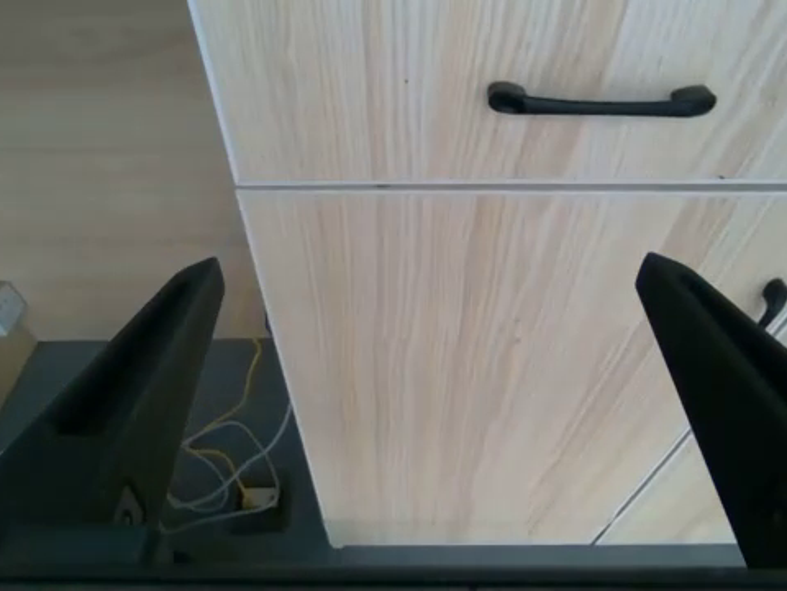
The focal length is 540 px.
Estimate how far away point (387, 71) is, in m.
0.316
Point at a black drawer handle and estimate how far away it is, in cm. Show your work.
Location: (604, 109)
Edges: (487, 97), (715, 102)
Size in pixels = sqrt((715 - 487)^2 + (102 - 97)^2) = 228 px
Real size ≈ 14.4 cm
Depth = focal length * real size / size in pixels = 540 * 14.4 / 228 = 34.1 cm
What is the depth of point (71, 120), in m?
0.863
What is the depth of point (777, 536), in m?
0.080
